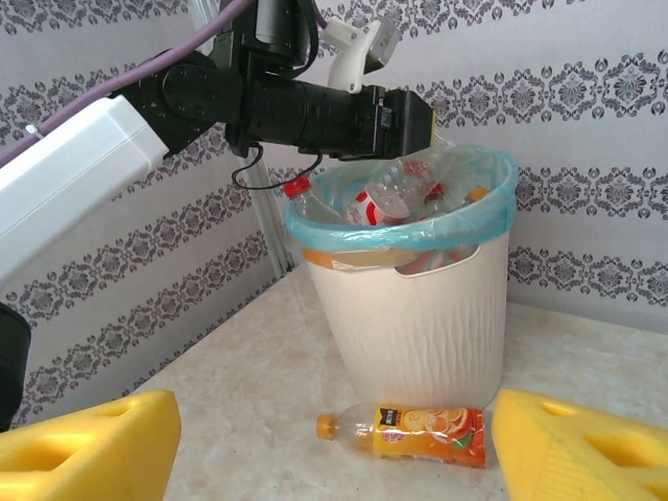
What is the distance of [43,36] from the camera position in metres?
0.612

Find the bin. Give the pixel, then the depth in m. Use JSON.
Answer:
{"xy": [418, 313], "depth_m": 0.432}

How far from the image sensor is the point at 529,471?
0.078m

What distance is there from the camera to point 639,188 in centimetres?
52.3

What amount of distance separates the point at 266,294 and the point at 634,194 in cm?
68.5

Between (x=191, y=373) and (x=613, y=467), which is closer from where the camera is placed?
(x=613, y=467)

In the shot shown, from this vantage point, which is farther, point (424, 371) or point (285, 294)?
point (285, 294)

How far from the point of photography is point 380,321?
0.448 m

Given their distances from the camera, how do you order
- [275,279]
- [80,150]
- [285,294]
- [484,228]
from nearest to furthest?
1. [80,150]
2. [484,228]
3. [285,294]
4. [275,279]

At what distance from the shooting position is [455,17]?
1.819 ft

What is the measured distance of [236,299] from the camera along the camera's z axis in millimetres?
964

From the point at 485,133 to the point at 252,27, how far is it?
417mm

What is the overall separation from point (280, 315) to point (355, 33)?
1.891 ft

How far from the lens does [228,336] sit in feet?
2.660

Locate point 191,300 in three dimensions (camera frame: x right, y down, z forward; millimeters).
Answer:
(-304, 96, 873)

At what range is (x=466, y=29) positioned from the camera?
0.554 meters

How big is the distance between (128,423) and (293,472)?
0.504m

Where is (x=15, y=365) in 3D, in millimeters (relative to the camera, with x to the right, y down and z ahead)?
(-221, 77, 281)
